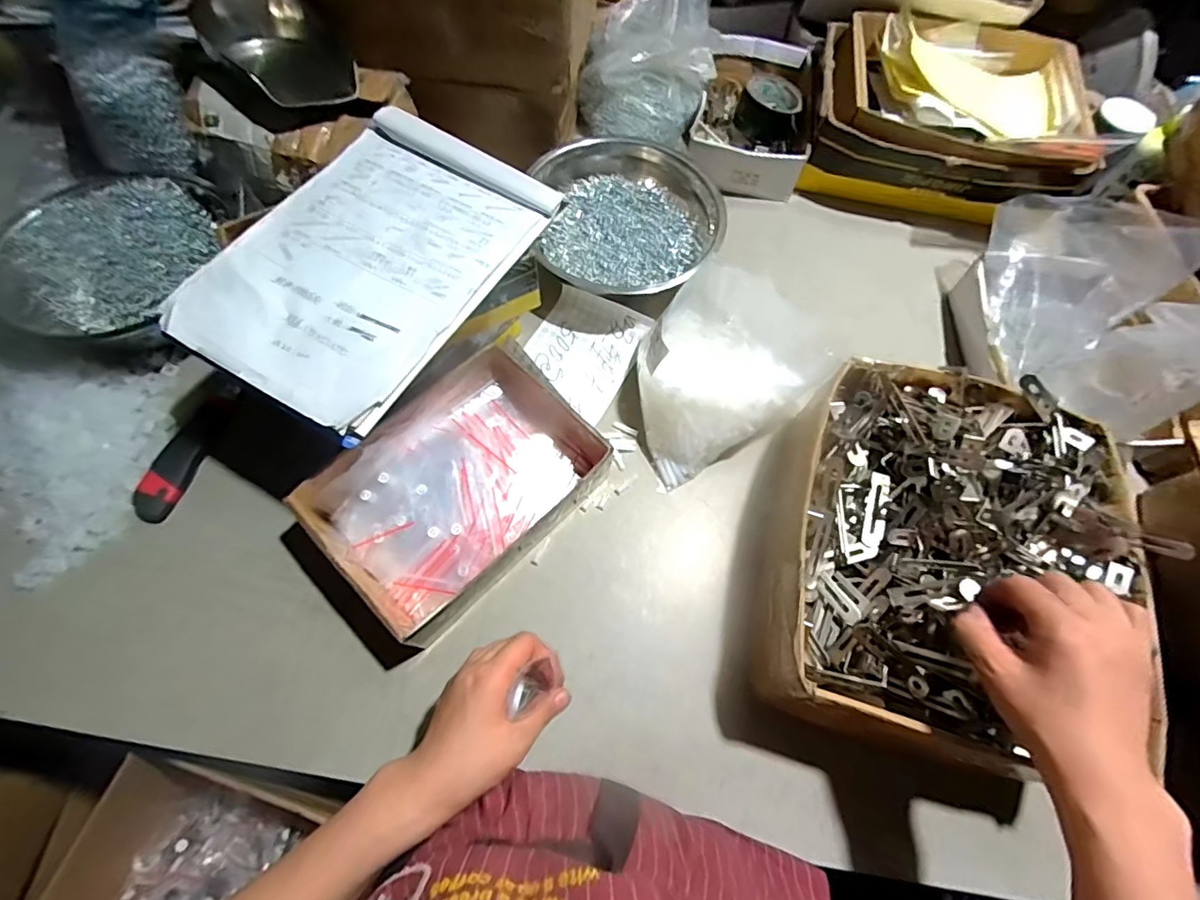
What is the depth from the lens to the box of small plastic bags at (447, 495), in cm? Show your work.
Edge pixels: (346, 581), (561, 396)
Physical size across the view: about 27.9 cm
Size in the image = sqrt((561 - 346)^2 + (581 - 396)^2) = 284 px
Focal length: about 520 px
Depth = focal length * physical size / size in the image = 520 * 27.9 / 284 = 51.1 cm
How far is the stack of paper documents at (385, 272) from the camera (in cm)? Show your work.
Edge pixels: (463, 141), (251, 386)
Physical size across the view: about 29.1 cm
Size in the image = sqrt((463 - 251)^2 + (386 - 141)^2) = 324 px
Depth = focal length * physical size / size in the image = 520 * 29.1 / 324 = 46.7 cm
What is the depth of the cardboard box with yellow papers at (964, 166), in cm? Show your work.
Edge pixels: (813, 102), (1105, 143)
Physical size across the view: about 40.5 cm
Size in the image = sqrt((1105 - 813)^2 + (143 - 102)^2) = 295 px
Depth = focal length * physical size / size in the image = 520 * 40.5 / 295 = 71.4 cm
